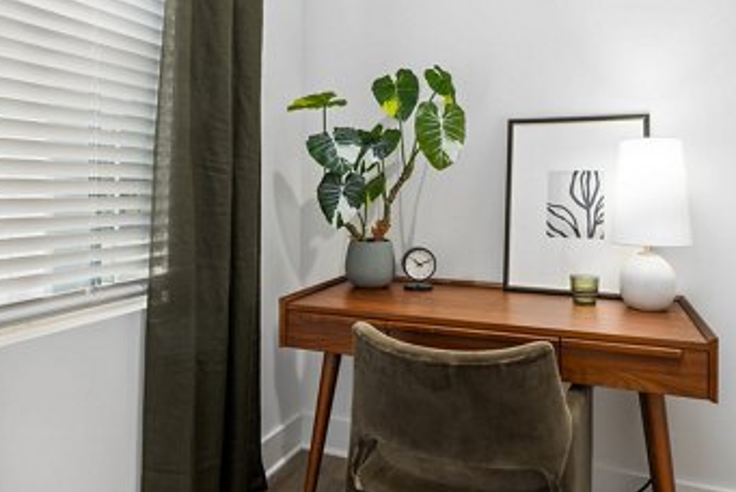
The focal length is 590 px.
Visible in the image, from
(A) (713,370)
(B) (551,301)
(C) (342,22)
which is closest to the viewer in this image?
(A) (713,370)

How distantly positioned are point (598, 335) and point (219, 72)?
1285mm

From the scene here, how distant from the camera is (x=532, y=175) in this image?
2051 millimetres

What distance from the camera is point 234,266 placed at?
6.17 ft

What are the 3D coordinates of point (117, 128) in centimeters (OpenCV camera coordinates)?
(-68, -32, 162)

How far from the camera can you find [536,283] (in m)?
2.05

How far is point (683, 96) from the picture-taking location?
1.87m

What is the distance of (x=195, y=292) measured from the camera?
1693mm

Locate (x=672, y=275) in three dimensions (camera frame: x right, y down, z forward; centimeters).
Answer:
(90, 8, 171)

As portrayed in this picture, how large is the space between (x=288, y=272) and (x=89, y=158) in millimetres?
1020

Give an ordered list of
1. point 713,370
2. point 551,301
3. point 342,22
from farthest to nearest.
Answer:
point 342,22, point 551,301, point 713,370

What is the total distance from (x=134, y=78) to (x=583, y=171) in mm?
1440

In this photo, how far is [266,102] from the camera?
7.29ft

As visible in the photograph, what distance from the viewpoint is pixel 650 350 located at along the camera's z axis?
56.5 inches

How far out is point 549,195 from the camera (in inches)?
79.7

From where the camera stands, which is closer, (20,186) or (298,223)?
(20,186)

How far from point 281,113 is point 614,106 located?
1.23 meters

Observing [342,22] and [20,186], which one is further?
[342,22]

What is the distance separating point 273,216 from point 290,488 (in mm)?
1014

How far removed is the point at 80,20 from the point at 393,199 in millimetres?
1136

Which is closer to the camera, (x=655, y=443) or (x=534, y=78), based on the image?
(x=655, y=443)

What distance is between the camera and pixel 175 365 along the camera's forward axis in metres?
1.66

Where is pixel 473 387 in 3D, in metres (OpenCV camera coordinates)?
(0.22, 0.29, 1.22)
